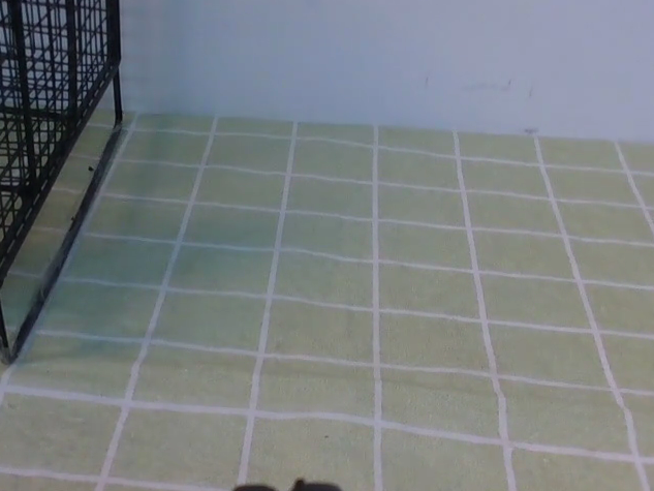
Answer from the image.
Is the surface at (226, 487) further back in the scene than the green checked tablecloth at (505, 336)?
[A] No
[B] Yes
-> [A] No
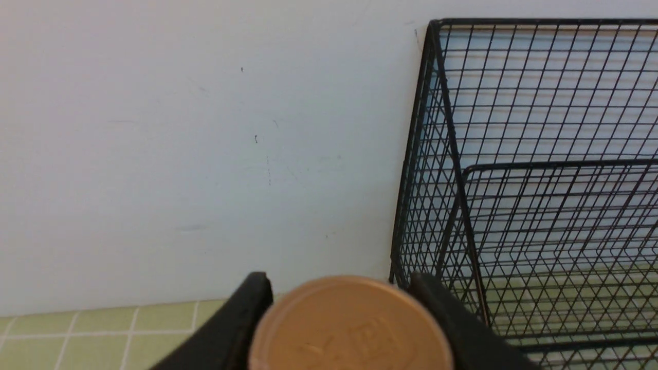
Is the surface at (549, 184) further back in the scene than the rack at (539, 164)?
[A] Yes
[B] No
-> [A] Yes
